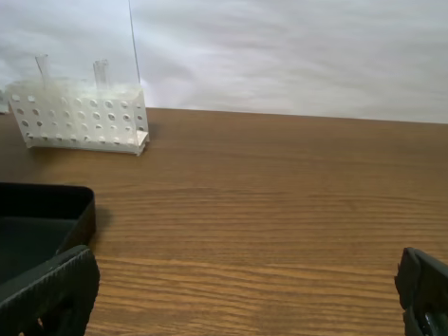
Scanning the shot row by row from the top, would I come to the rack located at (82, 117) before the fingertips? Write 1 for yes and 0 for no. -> 1
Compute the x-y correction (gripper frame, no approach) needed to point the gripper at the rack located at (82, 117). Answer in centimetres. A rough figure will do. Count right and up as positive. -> (-24, -7)
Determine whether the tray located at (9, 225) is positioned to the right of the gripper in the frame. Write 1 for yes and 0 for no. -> 0
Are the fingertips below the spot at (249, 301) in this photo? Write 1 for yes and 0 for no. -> 0
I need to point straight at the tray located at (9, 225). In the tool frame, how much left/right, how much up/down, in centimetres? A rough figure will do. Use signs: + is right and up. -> (-26, -14)
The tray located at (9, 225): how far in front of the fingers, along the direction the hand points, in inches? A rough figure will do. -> 7
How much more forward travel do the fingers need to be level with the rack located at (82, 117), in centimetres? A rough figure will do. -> 35
